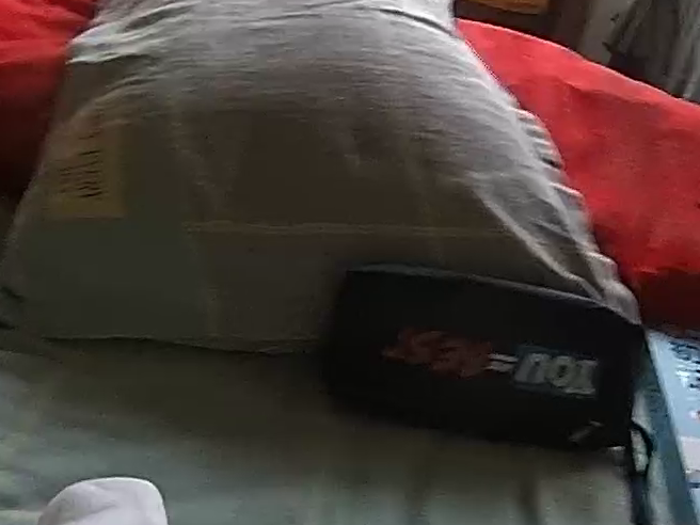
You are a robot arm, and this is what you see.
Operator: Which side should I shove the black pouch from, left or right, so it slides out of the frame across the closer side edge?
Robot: Left.
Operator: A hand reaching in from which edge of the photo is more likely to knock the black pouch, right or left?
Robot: Right.
